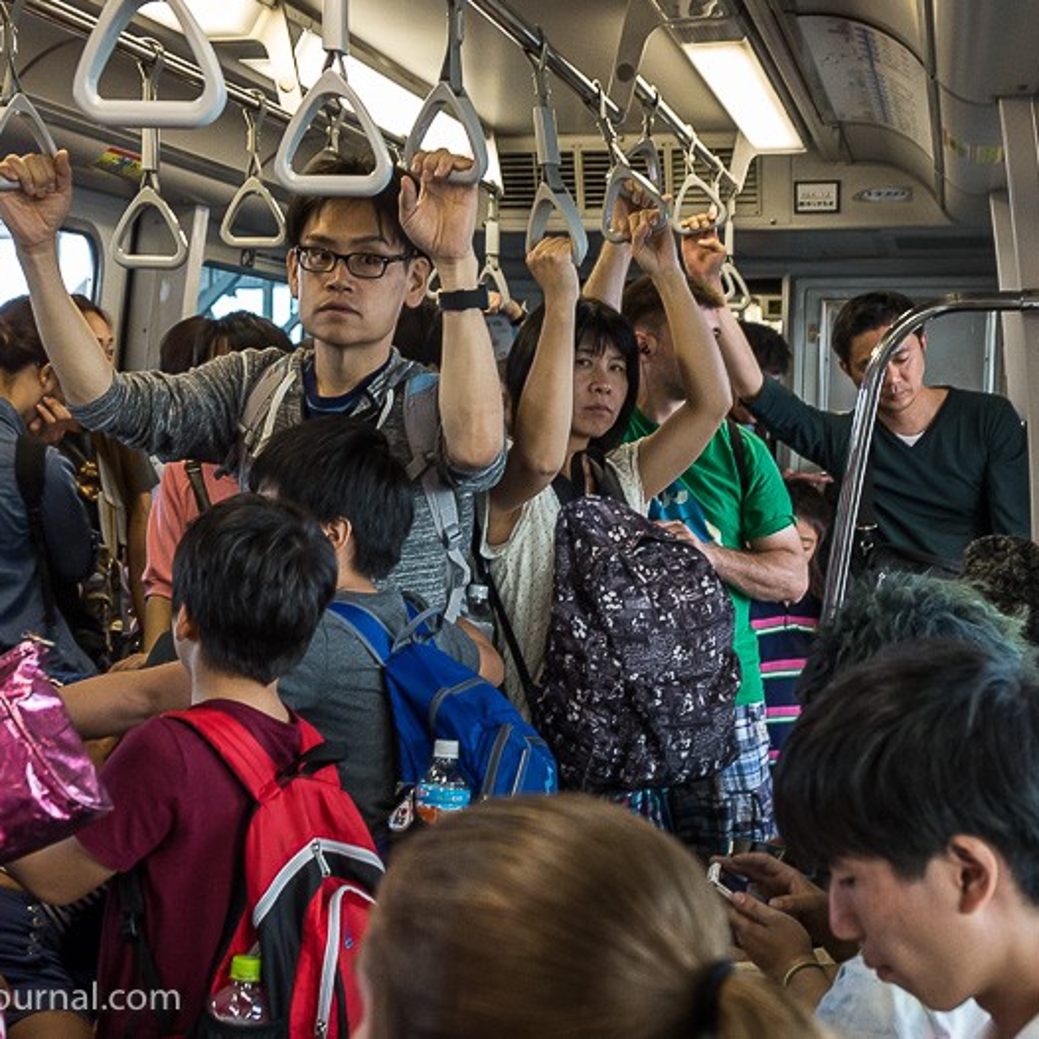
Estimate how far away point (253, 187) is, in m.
3.191
